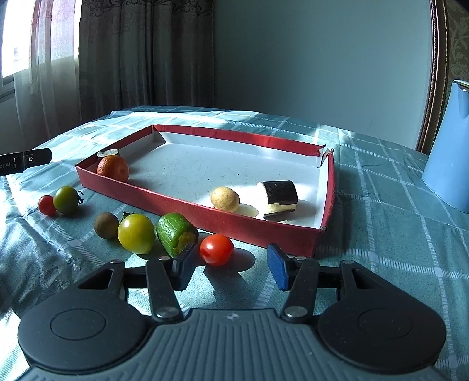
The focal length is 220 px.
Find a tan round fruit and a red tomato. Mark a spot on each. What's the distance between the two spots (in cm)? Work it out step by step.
Tan round fruit: at (223, 197), depth: about 21.2 cm
Red tomato: at (217, 248), depth: about 16.4 cm
Offset across the image: about 3.8 cm
Depth offset = 21.2 - 16.4 = 4.8 cm
Straight-line distance = sqrt(offset across the image^2 + depth offset^2) = sqrt(3.8^2 + 4.8^2) = 6.1 cm
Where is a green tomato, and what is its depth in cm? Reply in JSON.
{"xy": [135, 230], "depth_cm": 16.6}
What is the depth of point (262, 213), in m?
0.224
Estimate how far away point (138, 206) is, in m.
0.227
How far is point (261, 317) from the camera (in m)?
0.055
